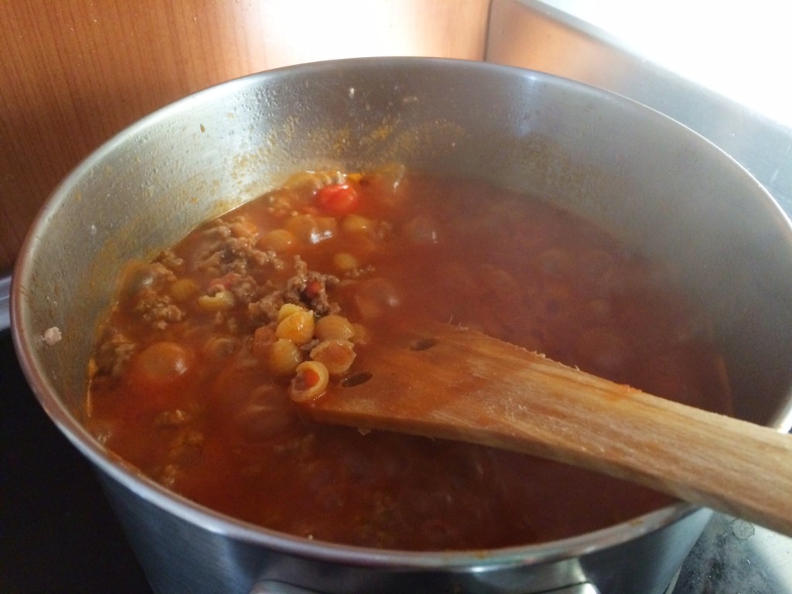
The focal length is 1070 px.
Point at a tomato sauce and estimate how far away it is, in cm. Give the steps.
Position in the image: (372, 285)
Edge pixels: (92, 370), (710, 342)
Size in pixels = √((710 − 92)² + (370 − 342)²) = 619 px
Physical size ≈ 21.0 cm
Distance from the camera = focal length × physical size / size in pixels = 1070 × 21.0 / 619 = 36.3 cm
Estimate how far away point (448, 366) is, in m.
0.32
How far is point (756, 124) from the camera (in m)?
0.38
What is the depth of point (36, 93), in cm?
36.2
